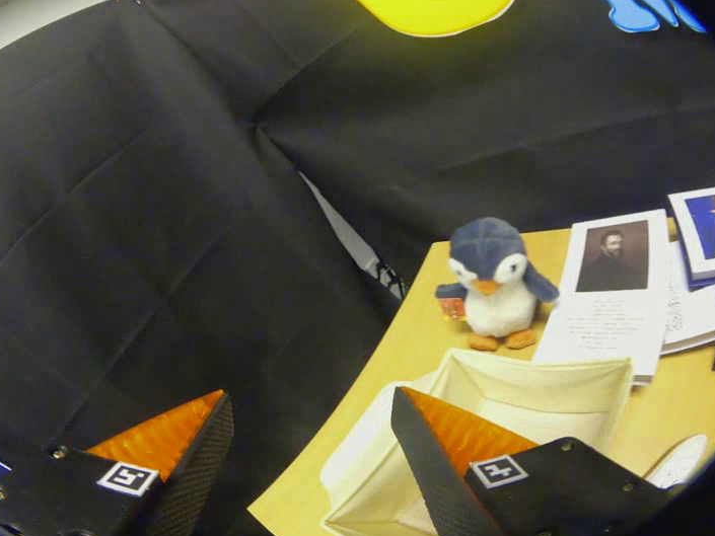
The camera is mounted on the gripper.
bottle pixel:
no bottle visible
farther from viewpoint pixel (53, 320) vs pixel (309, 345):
pixel (309, 345)
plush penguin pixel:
(495, 282)
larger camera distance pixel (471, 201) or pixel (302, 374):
pixel (302, 374)
